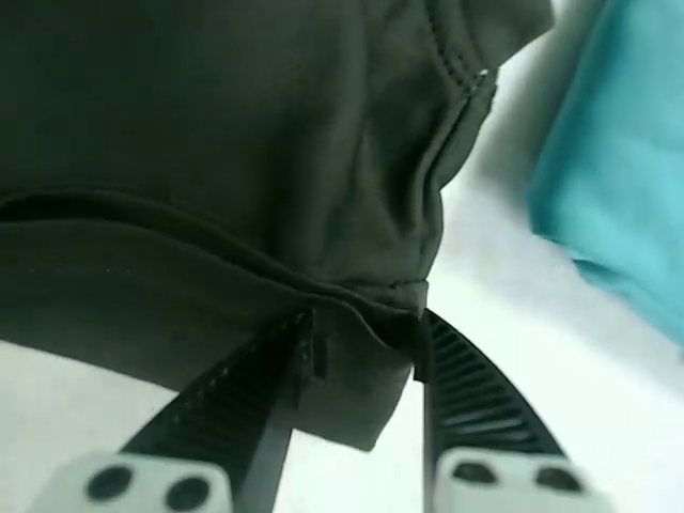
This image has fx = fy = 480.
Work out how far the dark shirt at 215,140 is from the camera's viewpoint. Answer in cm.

Approx. 11.4 cm

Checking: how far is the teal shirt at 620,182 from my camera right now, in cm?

Approx. 10.7 cm

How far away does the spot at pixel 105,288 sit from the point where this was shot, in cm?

Approx. 12.1 cm

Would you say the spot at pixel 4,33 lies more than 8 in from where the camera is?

No

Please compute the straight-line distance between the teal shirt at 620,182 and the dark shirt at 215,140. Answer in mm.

Approx. 93 mm

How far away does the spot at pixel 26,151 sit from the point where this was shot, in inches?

Approx. 4.4 in

